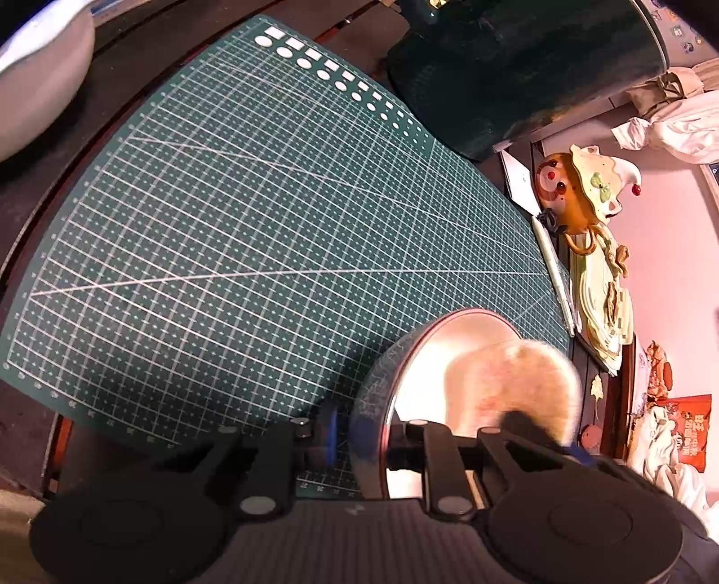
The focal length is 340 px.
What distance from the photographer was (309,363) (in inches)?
6.45

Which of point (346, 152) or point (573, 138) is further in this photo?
point (573, 138)

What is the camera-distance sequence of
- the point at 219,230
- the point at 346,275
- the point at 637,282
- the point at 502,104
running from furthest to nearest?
the point at 637,282, the point at 502,104, the point at 346,275, the point at 219,230

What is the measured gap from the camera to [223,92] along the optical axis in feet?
0.488

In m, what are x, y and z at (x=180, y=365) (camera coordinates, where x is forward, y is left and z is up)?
(0.130, 0.077, -0.016)

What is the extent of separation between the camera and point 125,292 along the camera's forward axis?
0.389ft

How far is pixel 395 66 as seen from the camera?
8.69 inches

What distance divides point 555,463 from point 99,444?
0.167 meters

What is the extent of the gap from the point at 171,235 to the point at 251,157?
0.062 metres

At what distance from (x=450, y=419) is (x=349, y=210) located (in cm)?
13.2

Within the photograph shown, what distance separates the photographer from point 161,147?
129mm

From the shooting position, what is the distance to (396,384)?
0.372 ft

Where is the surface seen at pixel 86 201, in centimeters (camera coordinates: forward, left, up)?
(10.8, 12.6, 5.9)

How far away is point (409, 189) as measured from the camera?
218 mm

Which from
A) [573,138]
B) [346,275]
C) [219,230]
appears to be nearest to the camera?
[219,230]

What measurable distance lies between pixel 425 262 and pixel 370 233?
46 millimetres

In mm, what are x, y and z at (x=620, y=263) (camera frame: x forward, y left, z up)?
(393, -410, 101)

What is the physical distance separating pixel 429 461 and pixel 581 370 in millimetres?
391

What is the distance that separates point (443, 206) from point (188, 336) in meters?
0.199

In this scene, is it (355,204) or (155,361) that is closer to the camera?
(155,361)

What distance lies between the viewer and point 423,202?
224 millimetres

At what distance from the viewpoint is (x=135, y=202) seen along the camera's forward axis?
0.122 m

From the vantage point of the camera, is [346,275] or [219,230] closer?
[219,230]
